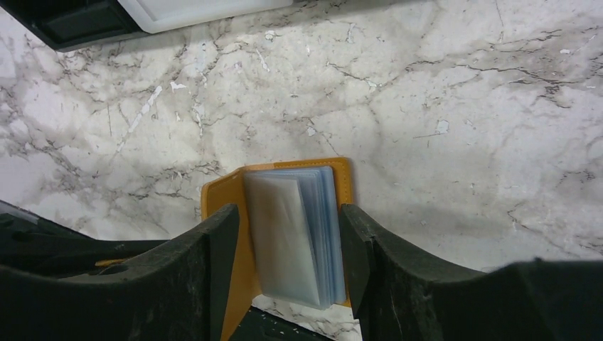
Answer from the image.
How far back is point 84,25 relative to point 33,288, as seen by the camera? 20.2 cm.
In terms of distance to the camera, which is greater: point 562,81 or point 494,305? Point 562,81.
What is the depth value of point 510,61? 15.8 cm.
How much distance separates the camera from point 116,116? 30.0 cm.
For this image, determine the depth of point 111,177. 31.8 cm.
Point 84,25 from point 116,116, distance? 8.6 cm.
